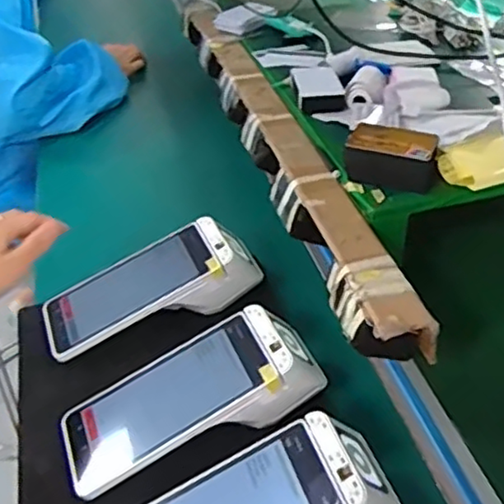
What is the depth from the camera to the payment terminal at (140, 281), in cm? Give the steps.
Edge pixels: (51, 354), (247, 248)
Physical size across the line of sight: about 22.3 cm
Size in the image = sqrt((247 - 51)^2 + (354 - 248)^2) = 223 px
Focal length: about 630 px
Distance from the camera = focal length * physical size / size in the image = 630 * 22.3 / 223 = 63.0 cm
